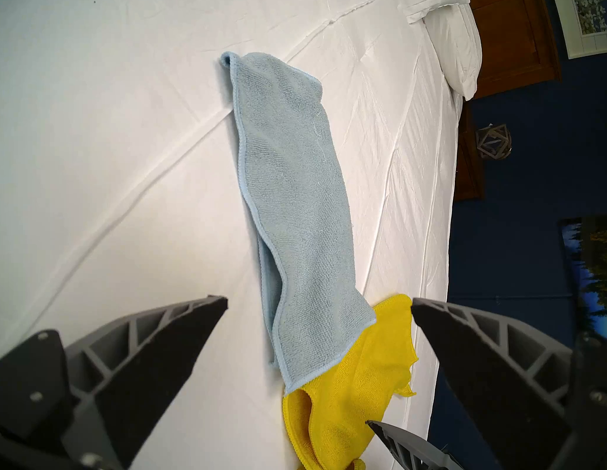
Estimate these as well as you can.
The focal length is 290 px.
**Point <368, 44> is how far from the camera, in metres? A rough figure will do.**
approx. 0.49 metres

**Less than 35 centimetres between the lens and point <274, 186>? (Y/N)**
Y

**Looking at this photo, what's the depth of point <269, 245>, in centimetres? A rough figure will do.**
approx. 21 centimetres

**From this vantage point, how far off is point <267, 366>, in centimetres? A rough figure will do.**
approx. 21 centimetres

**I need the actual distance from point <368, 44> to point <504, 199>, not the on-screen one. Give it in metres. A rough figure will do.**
approx. 1.57 metres

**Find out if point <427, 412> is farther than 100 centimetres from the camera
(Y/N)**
N

